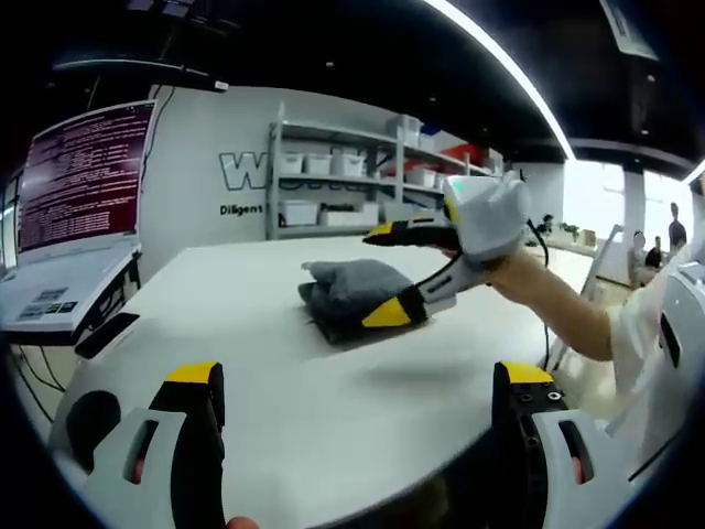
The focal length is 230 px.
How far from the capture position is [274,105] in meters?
2.372

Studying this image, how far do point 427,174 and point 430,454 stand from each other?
344.6cm

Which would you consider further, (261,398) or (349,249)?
(349,249)

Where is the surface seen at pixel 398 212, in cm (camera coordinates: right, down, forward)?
(46.3, -58.9, 260.3)

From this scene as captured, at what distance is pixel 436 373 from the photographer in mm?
238

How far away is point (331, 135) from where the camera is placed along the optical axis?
2480 mm

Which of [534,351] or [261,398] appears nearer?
[261,398]

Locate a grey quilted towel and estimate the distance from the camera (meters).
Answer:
(350,289), 0.317 meters

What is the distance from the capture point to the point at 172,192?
1.951 metres

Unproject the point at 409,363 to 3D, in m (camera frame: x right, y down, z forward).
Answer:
(0.062, 0.119, 0.260)

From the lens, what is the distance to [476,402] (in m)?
0.182

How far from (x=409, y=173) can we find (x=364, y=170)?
0.689m

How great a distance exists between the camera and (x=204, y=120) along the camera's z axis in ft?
6.379

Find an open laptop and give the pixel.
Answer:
(83, 176)

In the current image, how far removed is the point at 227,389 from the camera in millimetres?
190

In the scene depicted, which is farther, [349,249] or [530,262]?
[349,249]

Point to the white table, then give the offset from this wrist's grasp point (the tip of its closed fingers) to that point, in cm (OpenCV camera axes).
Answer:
(331,430), offset (-2.0, 9.0, 3.7)

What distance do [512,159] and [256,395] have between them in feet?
23.826

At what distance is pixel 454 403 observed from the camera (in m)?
0.187

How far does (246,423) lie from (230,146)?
2.953 m
